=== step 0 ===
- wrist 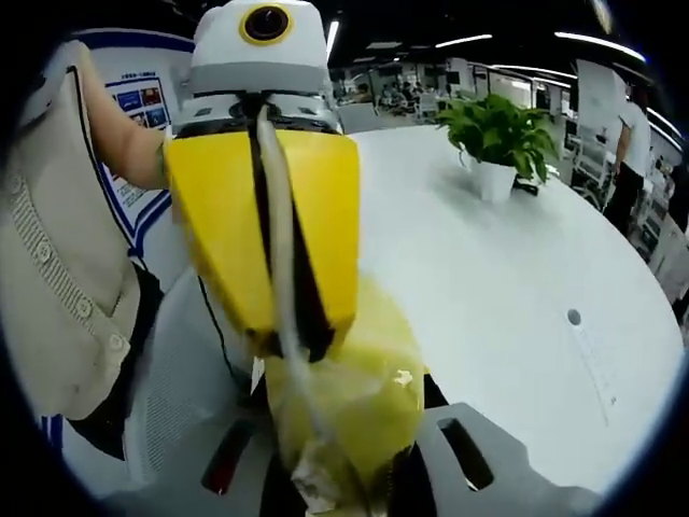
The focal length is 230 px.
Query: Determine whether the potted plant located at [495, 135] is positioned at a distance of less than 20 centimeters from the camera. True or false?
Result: false
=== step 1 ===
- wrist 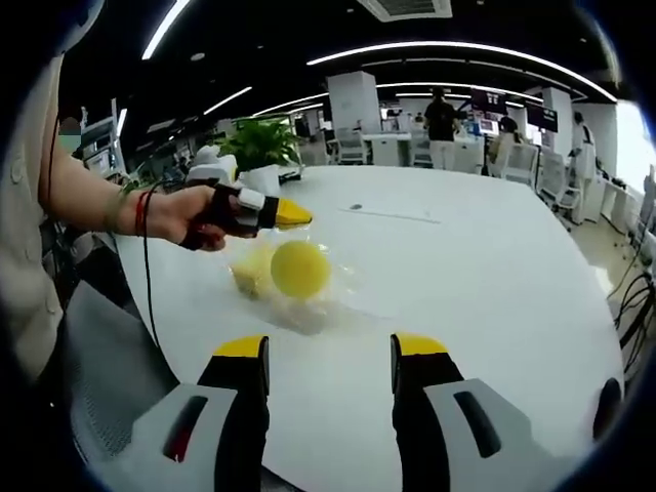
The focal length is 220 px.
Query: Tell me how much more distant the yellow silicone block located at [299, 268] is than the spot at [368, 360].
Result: 4.4 centimeters
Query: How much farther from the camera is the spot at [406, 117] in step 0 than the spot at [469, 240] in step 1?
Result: 462.4 centimeters
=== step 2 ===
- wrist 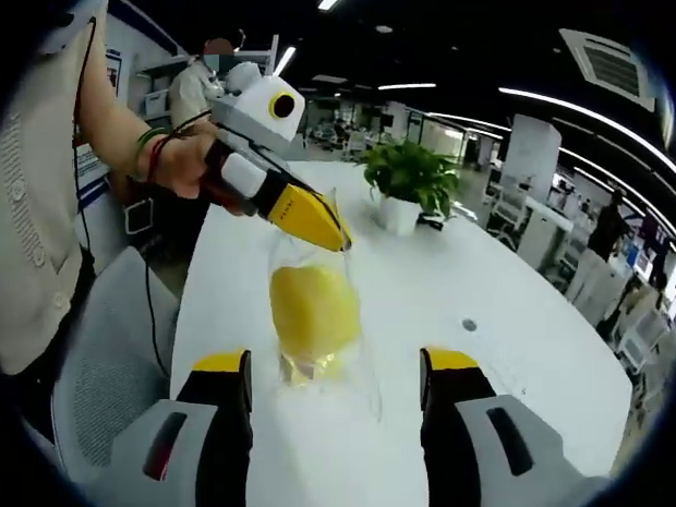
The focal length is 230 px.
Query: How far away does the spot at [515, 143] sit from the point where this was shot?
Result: 359.4 centimeters
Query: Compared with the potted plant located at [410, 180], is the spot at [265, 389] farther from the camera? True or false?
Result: false
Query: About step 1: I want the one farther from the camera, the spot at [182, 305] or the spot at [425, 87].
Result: the spot at [425, 87]
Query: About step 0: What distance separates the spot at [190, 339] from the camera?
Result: 26.9 centimeters
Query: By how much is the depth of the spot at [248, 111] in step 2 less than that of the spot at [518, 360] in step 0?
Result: 10.1 centimeters
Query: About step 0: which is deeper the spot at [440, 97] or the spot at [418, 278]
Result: the spot at [440, 97]
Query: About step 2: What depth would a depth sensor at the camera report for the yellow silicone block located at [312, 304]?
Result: 15.4 centimeters
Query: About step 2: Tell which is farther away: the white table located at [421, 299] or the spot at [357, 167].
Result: the spot at [357, 167]
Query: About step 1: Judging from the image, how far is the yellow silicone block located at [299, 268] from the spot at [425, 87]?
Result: 665.1 centimeters
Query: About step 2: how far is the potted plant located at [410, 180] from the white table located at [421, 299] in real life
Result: 36.3 centimeters
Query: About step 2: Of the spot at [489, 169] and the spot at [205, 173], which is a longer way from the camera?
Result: the spot at [489, 169]
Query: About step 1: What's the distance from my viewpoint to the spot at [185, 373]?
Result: 21.9 centimeters
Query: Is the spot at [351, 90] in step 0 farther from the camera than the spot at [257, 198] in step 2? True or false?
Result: true
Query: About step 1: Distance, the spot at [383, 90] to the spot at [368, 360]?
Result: 660.3 centimeters
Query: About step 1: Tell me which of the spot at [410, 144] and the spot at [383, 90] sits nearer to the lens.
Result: the spot at [410, 144]
